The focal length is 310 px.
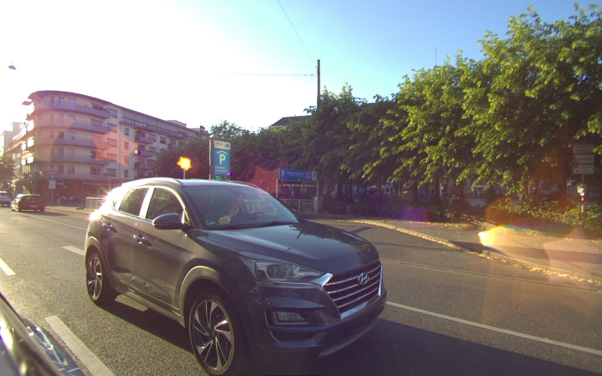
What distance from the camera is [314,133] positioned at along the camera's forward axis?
2069cm

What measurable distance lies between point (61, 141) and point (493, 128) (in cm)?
6144

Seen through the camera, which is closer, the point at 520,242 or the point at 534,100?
the point at 520,242

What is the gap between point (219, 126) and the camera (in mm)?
57020

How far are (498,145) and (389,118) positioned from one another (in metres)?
6.11

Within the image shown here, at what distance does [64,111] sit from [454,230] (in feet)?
202

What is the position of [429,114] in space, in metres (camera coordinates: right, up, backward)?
(6.05, 3.20, -14.23)

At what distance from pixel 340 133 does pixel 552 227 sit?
39.4ft

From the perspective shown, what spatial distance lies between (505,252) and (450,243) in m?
1.75

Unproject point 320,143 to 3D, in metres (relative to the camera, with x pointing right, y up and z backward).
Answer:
(1.59, 2.83, -20.71)

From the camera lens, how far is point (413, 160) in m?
15.2

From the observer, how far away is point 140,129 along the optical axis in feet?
215

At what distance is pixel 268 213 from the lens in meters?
4.25

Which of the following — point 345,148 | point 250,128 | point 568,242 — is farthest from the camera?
point 250,128

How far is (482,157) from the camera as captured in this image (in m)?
12.9

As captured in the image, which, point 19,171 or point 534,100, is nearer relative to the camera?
point 534,100

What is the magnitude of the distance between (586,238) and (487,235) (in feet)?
8.98

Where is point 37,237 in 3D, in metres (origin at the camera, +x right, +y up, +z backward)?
(-9.02, -1.70, -10.90)

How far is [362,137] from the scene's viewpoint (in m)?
18.1

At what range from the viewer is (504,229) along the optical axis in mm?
12310

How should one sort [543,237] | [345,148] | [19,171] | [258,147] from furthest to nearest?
[19,171]
[258,147]
[345,148]
[543,237]

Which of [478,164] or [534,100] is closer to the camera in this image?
[534,100]

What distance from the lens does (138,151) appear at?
214 feet
